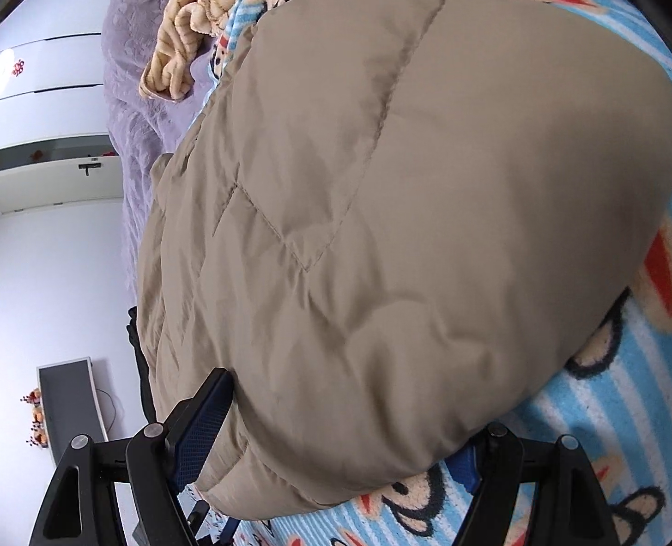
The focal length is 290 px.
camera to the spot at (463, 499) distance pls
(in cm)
approx. 9.0 cm
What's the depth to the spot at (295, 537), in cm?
approx. 19.6 cm
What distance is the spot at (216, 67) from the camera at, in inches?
approx. 9.3 in
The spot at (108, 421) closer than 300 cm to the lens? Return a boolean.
true
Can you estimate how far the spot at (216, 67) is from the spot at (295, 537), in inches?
approx. 20.2 in
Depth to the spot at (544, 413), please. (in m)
approx. 0.073 m
